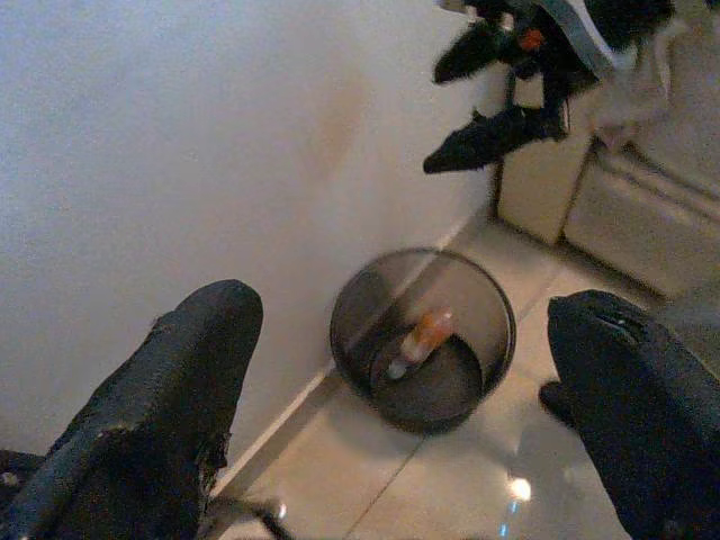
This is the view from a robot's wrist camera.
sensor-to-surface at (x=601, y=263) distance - 90 cm.
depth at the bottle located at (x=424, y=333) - 82 cm.
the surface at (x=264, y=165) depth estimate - 41 cm.
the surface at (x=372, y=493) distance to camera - 78 cm.
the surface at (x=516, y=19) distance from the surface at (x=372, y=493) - 76 cm.
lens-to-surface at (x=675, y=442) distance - 6 cm.
